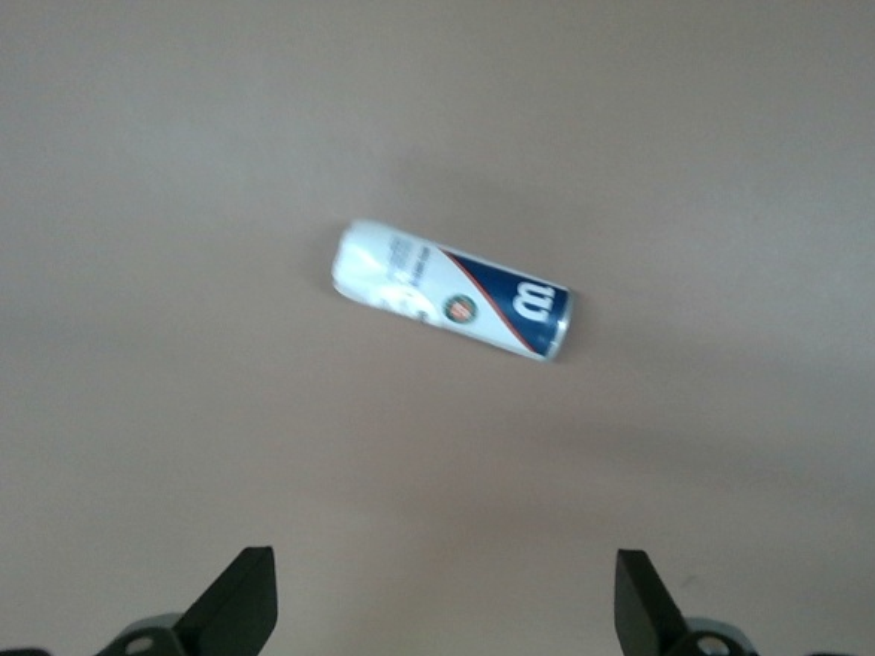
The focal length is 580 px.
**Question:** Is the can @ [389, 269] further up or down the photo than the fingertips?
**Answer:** Up

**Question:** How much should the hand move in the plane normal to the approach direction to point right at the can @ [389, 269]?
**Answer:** Left: 7.1 centimetres / up: 11.5 centimetres

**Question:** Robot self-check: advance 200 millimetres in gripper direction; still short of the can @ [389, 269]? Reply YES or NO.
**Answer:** YES

